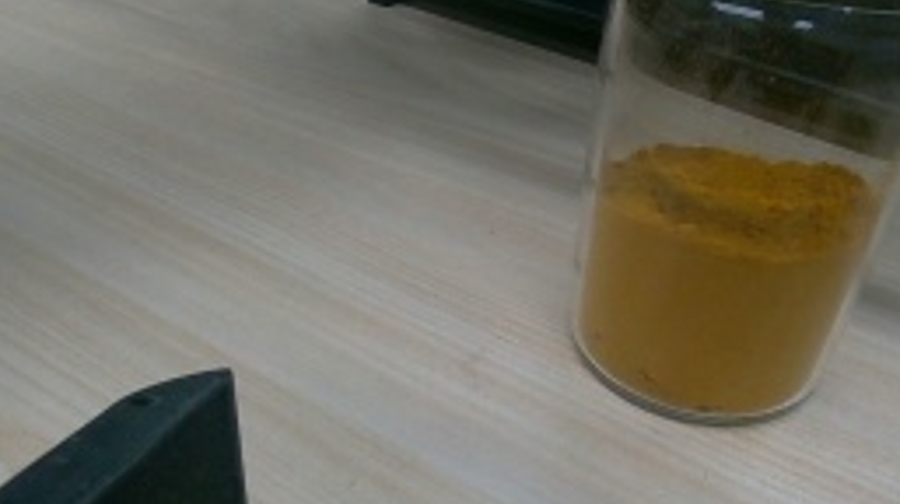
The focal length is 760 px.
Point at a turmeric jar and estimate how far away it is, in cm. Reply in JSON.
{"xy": [782, 54], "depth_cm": 11.0}
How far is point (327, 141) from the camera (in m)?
0.231
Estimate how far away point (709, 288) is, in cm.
13.7
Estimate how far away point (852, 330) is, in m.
0.183
